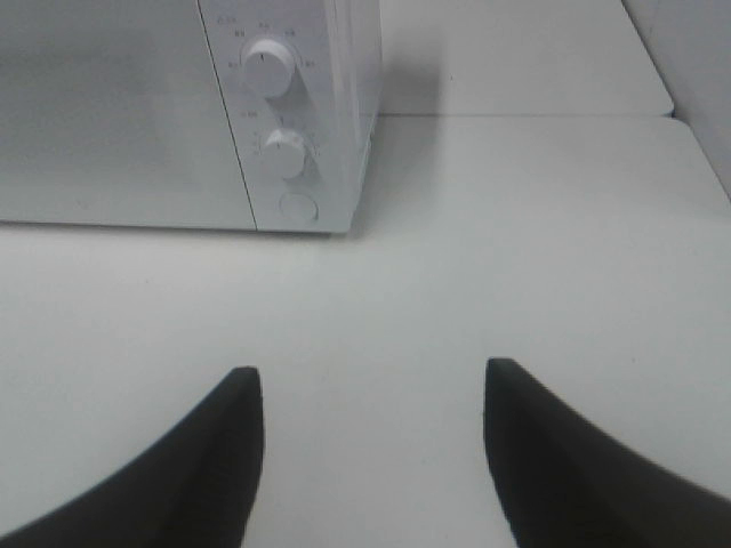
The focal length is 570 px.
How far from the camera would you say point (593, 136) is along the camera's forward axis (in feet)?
2.17

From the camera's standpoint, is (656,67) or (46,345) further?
(656,67)

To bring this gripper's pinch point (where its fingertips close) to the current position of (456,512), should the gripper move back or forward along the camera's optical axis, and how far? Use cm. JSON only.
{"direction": "forward", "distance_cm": 24.4}

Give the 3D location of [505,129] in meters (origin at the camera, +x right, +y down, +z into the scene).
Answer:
(0.165, -0.147, 0.679)

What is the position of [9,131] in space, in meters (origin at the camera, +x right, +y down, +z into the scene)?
(-0.303, -0.104, 0.491)

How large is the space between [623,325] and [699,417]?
0.09 meters

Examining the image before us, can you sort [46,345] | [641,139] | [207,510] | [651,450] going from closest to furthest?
[207,510], [651,450], [46,345], [641,139]

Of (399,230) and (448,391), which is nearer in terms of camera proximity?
(448,391)

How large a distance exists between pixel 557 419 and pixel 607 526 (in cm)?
2.4

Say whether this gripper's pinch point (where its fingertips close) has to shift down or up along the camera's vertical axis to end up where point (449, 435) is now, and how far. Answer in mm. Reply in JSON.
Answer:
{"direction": "down", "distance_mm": 87}

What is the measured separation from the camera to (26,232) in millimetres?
576

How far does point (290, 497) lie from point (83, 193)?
34.0 centimetres

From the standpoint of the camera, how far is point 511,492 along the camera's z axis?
0.11 metres

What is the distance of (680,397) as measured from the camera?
1.360ft

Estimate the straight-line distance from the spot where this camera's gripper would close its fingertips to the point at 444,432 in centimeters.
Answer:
30.1

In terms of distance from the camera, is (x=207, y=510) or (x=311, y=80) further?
(x=311, y=80)

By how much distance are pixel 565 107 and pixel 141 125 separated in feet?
1.63

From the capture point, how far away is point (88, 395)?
1.433 ft

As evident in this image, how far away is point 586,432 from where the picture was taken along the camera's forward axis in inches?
3.49

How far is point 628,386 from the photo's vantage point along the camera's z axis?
42.2 cm

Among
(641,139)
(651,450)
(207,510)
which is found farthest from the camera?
(641,139)

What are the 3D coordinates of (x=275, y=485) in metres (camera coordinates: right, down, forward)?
(-0.059, 0.153, 0.379)

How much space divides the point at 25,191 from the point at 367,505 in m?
0.42

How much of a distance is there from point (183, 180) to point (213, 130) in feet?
0.21

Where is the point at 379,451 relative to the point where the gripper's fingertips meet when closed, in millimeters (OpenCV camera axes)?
(5, 96, 275)

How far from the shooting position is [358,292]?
49.7cm

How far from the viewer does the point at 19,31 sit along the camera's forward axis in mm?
424
